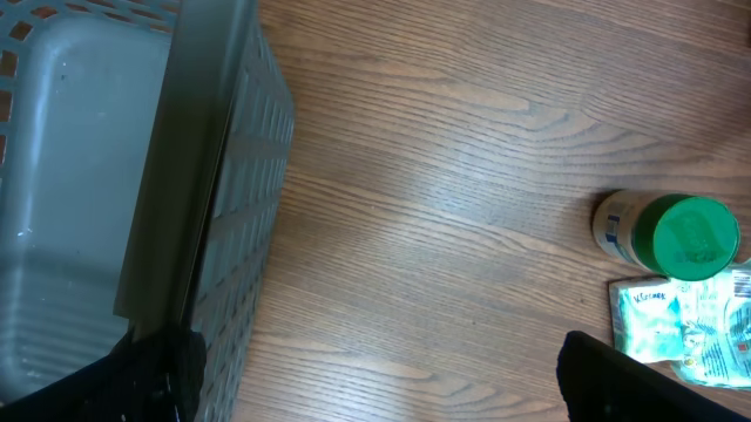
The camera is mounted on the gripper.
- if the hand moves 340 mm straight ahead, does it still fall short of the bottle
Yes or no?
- no
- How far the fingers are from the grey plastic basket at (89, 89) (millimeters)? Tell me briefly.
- Around 394 mm, I'd say.
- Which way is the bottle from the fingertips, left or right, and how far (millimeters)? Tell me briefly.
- Best guess: 223 mm to the right.
